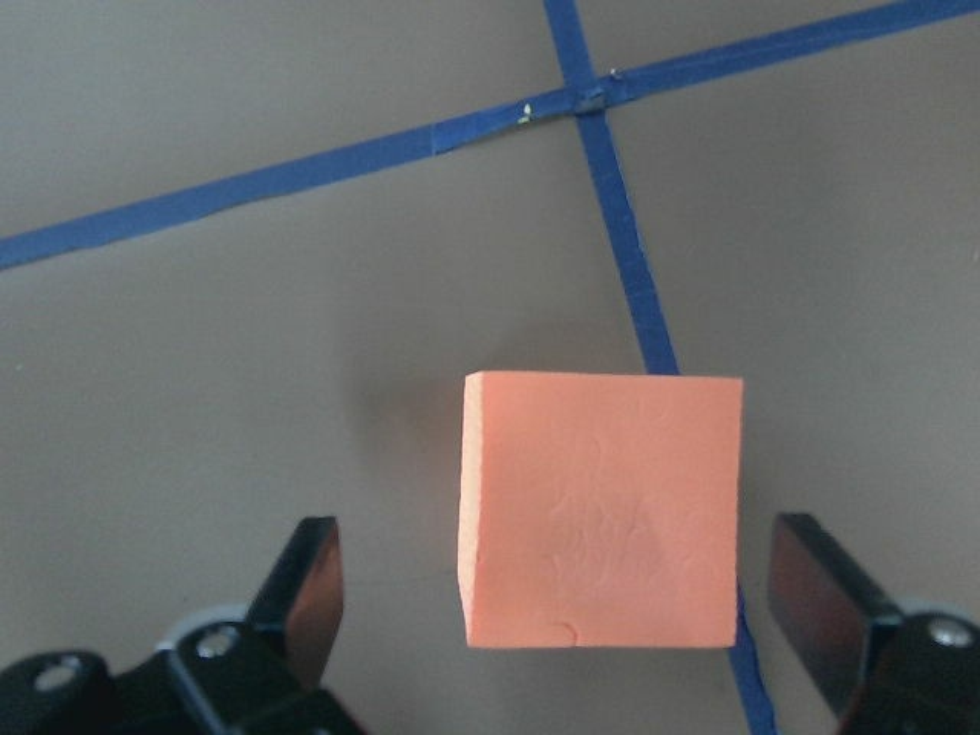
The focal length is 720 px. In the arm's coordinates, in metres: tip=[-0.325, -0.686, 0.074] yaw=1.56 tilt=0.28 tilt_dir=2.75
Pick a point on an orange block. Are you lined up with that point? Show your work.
Orange block: pixel (601, 515)
Going straight down, the gripper lands at: (553, 538)
Gap right in the picture ≈ 0.011 m
Gap up in the picture ≈ 0.005 m
Picture right, in the arm's axes = (cos(yaw), sin(yaw)) = (cos(1.56), sin(1.56)) = (0.011, 1.000)
Picture up, in the arm's axes = (-sin(yaw), cos(yaw)) = (-1.000, 0.011)
Move = gap right × picture right + gap up × picture up = 0.011 × (0.011, 1.000) + 0.005 × (-1.000, 0.011) = (-0.005, 0.011) m
New position = tip + move = (-0.325, -0.686) + (-0.005, 0.011) = (-0.330, -0.675) m
Distance to move = √((-0.005)² + 0.011²) = 0.012 m
Lined up (within 0.02 m)? 0.012 < 0.02, so yes
